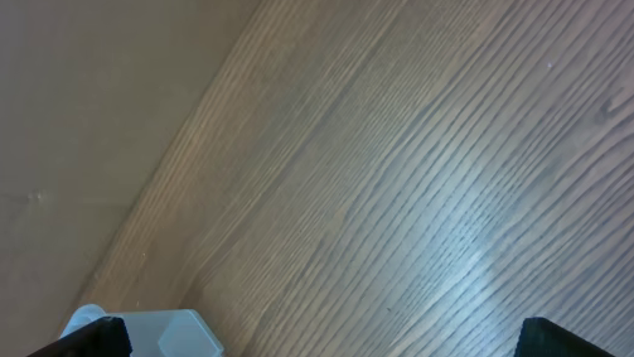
Query: Tell me if point x=197, y=336 is farther away than point x=388, y=275. (yes/no)
Result: Yes.
Query: Tell me how far into the scene point x=348, y=337 sits, measured from the camera. Use mm. A rough figure will do.
Result: 398 millimetres.
Query: depth of point x=119, y=283 relative to point x=453, y=95, how much more
Use mm. A rough figure will do.
Result: 188 millimetres.
Query: the depth at point x=315, y=215 in mm? A rough figure will do.
Result: 430 millimetres.
Query: Range to point x=382, y=220 in mm? A rough figure will do.
Result: 395 millimetres.
Query: What is the direct line distance between point x=119, y=283 and point x=315, y=215 in mm? A rough figure will do.
Result: 325 millimetres.
Query: Now find how far point x=197, y=336 is from point x=348, y=337. Use mm. A rough figure will do.
Result: 196 millimetres.
